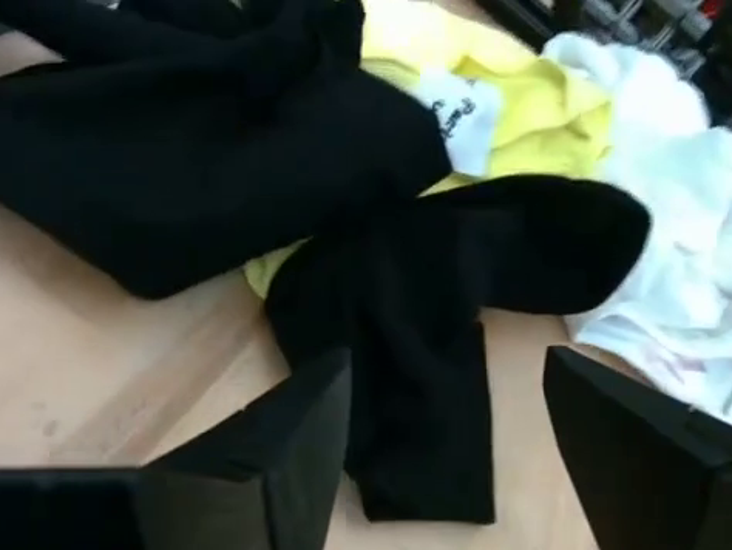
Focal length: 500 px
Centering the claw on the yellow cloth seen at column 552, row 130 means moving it 7.1 centimeters to the right and 3.7 centimeters up.
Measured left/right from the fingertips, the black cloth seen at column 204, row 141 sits 8.3 centimeters to the left.
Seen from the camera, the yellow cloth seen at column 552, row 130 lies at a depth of 26.3 centimeters.
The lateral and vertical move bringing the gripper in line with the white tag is 2.2 centimeters to the right and 5.3 centimeters up.
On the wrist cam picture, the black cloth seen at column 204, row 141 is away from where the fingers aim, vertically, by 3.9 centimeters up.
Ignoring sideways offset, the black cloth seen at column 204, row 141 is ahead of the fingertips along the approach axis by 9.8 centimeters.
